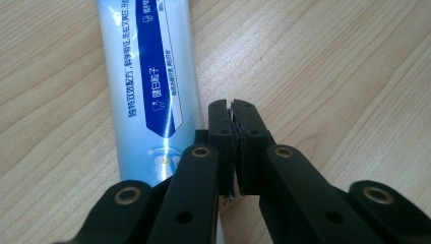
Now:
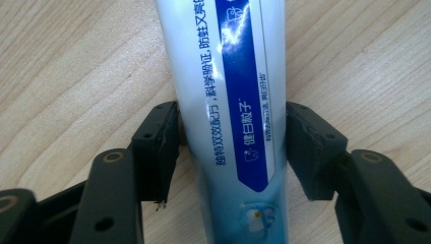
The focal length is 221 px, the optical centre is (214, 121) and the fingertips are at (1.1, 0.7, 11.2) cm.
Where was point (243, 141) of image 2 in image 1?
[152, 95]
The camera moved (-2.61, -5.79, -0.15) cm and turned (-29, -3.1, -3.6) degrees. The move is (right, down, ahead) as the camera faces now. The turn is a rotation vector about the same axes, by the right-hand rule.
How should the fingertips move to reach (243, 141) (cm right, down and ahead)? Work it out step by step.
Match in image 1: (152, 95)
Lens distortion: small
Without the rotation = (152, 95) rotated by (29, 3.1, 3.6) degrees = (159, -41)
Disparity in y = -41 - 141 = -182 px
Pixels from centre = -41 - 121 = -162 px
Depth = (focal length * move down - pixels from centre * move ahead) / disparity = (221 * (-5.79) - (-162) * (-0.15)) / (-182) = (-1279.59 - 24.3) / (-182) = -1303.89 / (-182) = 7.2 cm
Right of the camera = (x - centre x) * depth / focal length = (243 - 214) * 7.2 / 221 = 0.9 cm
Down from the camera = (y - centre y) * depth / focal length = (141 - 121) * 7.2 / 221 = 0.7 cm
From the fingertips = (right, down, depth) - fingertips = (0.9, 0.7, 7.2) - (1.1, 0.7, 11.2) = (-0.2, 0.0, -4.0) cm
Would closing now pinch that exact spot? maybe
